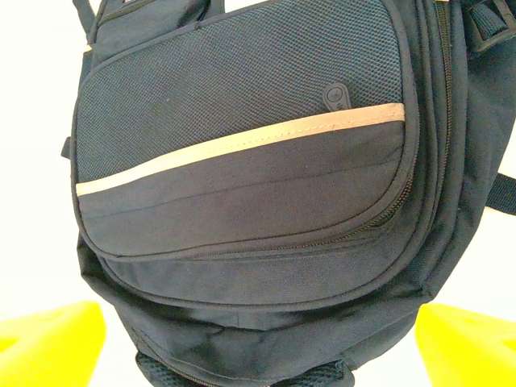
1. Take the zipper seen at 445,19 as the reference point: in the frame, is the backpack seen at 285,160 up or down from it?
Down.
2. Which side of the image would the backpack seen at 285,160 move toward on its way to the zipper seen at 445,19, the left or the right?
Right.
